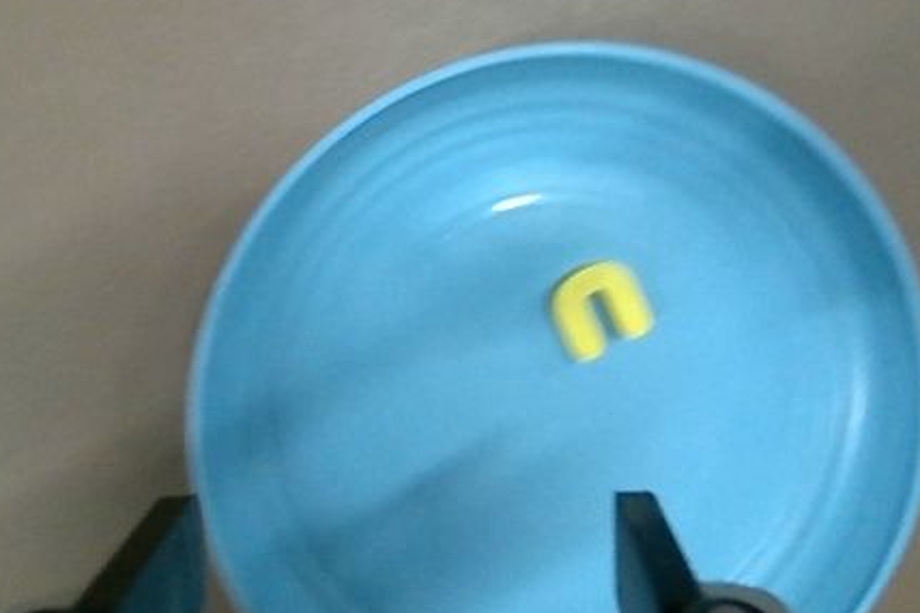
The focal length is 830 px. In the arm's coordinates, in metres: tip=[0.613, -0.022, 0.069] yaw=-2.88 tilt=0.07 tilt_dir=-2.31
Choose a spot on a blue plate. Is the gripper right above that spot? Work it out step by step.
Blue plate: at (411, 444)
Going straight down, the gripper lands at: (407, 407)
Offset right in the picture ≈ 0.001 m
Offset up in the picture ≈ -0.011 m
Picture right, in the arm's axes = (cos(yaw), sin(yaw)) = (cos(-2.88), sin(-2.88)) = (-0.966, -0.259)
Picture up, in the arm's axes = (-sin(yaw), cos(yaw)) = (0.259, -0.966)
Move = offset right × picture right + offset up × picture up = 0.001 × (-0.966, -0.259) + (-0.011) × (0.259, -0.966) = (-0.004, 0.010) m
Target = tip + move = (0.613, -0.022) + (-0.004, 0.010) = (0.609, -0.012) m
Length of the move = √((-0.004)² + 0.010²) = 0.011 m
Lined up (within 0.02 m)? 0.011 < 0.02, so yes
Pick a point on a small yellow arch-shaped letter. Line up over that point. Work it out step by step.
Small yellow arch-shaped letter: at (609, 282)
Going straight down, the gripper lands at: (407, 407)
Offset right in the picture ≈ 0.055 m
Offset up in the picture ≈ 0.035 m
Picture right, in the arm's axes = (cos(yaw), sin(yaw)) = (cos(-2.88), sin(-2.88)) = (-0.966, -0.259)
Picture up, in the arm's axes = (-sin(yaw), cos(yaw)) = (0.259, -0.966)
Move = offset right × picture right + offset up × picture up = 0.055 × (-0.966, -0.259) + 0.035 × (0.259, -0.966) = (-0.044, -0.048) m
Target = tip + move = (0.613, -0.022) + (-0.044, -0.048) = (0.569, -0.070) m
Length of the move = √((-0.044)² + (-0.048)²) = 0.065 m
Lined up already (within 0.02 m)? 0.065 ≥ 0.02, so no
